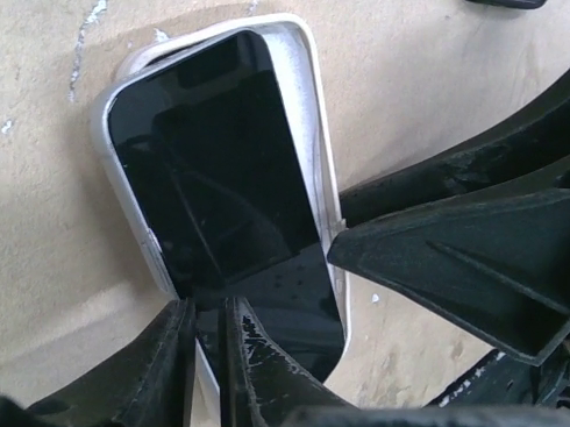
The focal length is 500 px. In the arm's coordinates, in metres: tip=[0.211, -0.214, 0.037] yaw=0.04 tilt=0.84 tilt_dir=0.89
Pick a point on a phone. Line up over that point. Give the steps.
Phone: at (212, 143)
Spot straight below the gripper: (174, 287)
Gap right in the image: about 0.013 m
Gap up in the image: about 0.047 m
Image right, in the arm's axes = (cos(yaw), sin(yaw)) = (cos(0.04), sin(0.04)) = (0.999, 0.040)
Image up, in the arm's axes = (-sin(yaw), cos(yaw)) = (-0.040, 0.999)
Move = gap right * image right + gap up * image up = 0.013 * (0.999, 0.040) + 0.047 * (-0.040, 0.999) = (0.011, 0.047) m
Target = tip + move = (0.211, -0.214) + (0.011, 0.047) = (0.222, -0.167) m
Length of the move = sqrt(0.011^2 + 0.047^2) = 0.048 m
Lined up before moving (within 0.02 m)? 0.048 >= 0.02, so no
